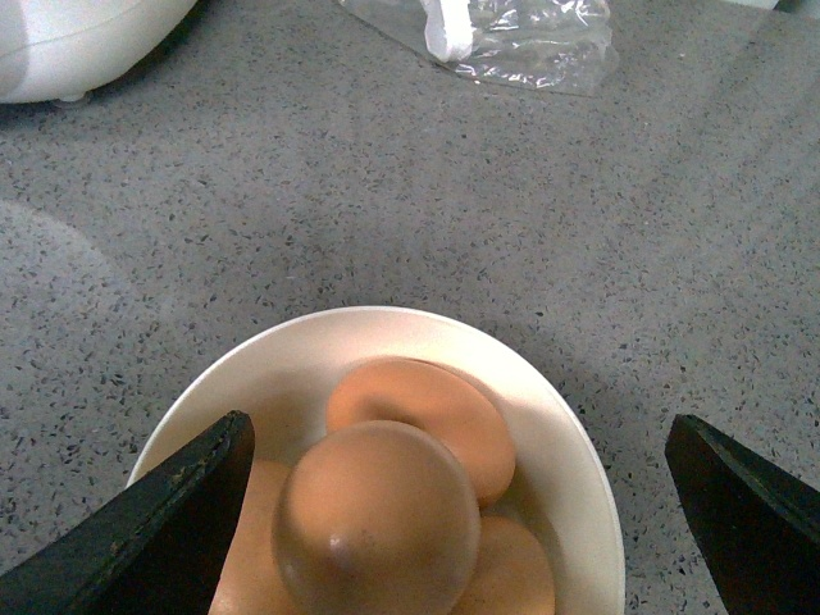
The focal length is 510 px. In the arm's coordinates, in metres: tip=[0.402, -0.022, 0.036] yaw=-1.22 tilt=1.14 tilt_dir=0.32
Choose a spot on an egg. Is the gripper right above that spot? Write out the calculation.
Egg: at (377, 522)
Where the gripper would land: (451, 429)
Offset right in the image ≈ -0.014 m
Offset up in the image ≈ -0.020 m
Image right, in the arm's axes = (cos(yaw), sin(yaw)) = (cos(-1.22), sin(-1.22)) = (0.344, -0.939)
Image up, in the arm's axes = (-sin(yaw), cos(yaw)) = (0.939, 0.344)
Move = offset right × image right + offset up × image up = -0.014 × (0.344, -0.939) + (-0.020) × (0.939, 0.344) = (-0.024, 0.006) m
Target = tip + move = (0.402, -0.022) + (-0.024, 0.006) = (0.378, -0.016) m
Distance to move = √((-0.024)² + 0.006²) = 0.025 m
Lined up (within 0.02 m)? 0.025 ≥ 0.02, so no
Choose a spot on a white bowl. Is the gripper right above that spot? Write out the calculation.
White bowl: at (277, 377)
Where the gripper would land: (451, 429)
Offset right in the image ≈ -0.042 m
Offset up in the image ≈ 0.027 m
Image right, in the arm's axes = (cos(yaw), sin(yaw)) = (cos(-1.22), sin(-1.22)) = (0.344, -0.939)
Image up, in the arm's axes = (-sin(yaw), cos(yaw)) = (0.939, 0.344)
Move = offset right × image right + offset up × image up = -0.042 × (0.344, -0.939) + 0.027 × (0.939, 0.344) = (0.011, 0.049) m
Target = tip + move = (0.402, -0.022) + (0.011, 0.049) = (0.413, 0.027) m
Distance to move = √(0.011² + 0.049²) = 0.050 m
Lined up (within 0.02 m)? 0.050 ≥ 0.02, so no
